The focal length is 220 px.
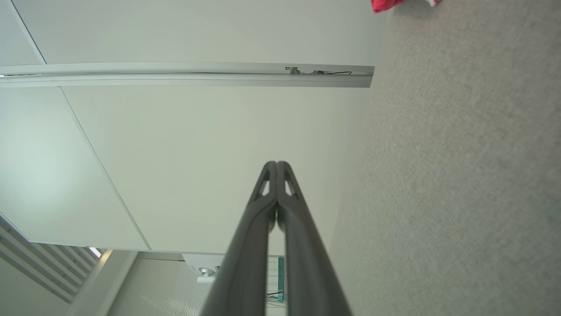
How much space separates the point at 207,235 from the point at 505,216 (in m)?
1.217

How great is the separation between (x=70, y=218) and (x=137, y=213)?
379 mm

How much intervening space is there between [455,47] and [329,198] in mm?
858

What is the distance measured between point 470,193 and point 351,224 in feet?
0.971

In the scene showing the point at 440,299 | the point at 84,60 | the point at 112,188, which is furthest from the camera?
the point at 112,188

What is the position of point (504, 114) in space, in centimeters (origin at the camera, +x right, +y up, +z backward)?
(14.2, 2.5, -12.9)

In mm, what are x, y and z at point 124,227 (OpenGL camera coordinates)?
(-811, -379, -1102)

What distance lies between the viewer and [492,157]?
0.447 ft

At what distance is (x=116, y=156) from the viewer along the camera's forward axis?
0.846 m

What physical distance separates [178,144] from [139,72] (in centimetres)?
27.1

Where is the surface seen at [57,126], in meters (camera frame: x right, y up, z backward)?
(-0.815, 0.104, -0.755)

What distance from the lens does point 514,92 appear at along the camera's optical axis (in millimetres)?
122

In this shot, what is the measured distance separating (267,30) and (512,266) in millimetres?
638

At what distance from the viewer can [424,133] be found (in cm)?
20.5

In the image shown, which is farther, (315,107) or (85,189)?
(85,189)

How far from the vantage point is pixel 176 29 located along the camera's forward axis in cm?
58.0

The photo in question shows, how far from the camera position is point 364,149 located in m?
0.371

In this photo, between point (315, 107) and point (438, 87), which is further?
point (315, 107)

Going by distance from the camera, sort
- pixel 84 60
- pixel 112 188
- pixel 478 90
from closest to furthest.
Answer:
pixel 478 90, pixel 84 60, pixel 112 188

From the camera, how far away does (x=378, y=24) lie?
22.32 inches

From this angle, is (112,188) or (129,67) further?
(112,188)

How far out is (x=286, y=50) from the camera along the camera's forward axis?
2.006 ft

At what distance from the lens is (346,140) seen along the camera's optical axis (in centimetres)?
78.4
